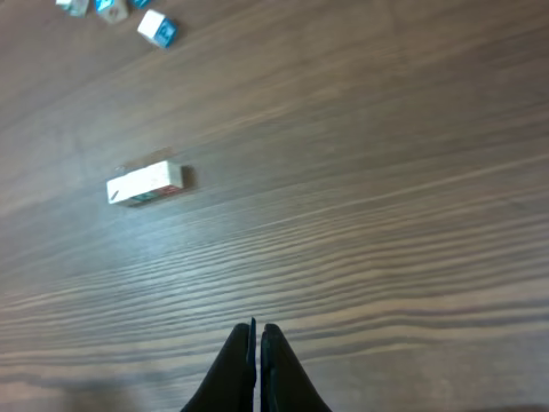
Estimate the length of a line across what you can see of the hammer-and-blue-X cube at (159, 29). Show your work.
Actual size ≈ 4.6 cm
Edges: (141, 20), (174, 37)
Size in the image = √((174 − 141)² + (37 − 20)²) = 37 px
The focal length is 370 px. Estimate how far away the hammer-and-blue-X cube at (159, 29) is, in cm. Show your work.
Depth = focal length × actual size / size in the image = 370 × 4.6 / 37 = 46.0 cm
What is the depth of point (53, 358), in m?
0.499
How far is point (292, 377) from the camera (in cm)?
6.5
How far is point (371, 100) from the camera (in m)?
0.396
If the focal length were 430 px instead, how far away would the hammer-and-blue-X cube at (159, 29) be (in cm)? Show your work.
Depth = focal length × actual size / size in the image = 430 × 4.6 / 37 = 53.5 cm
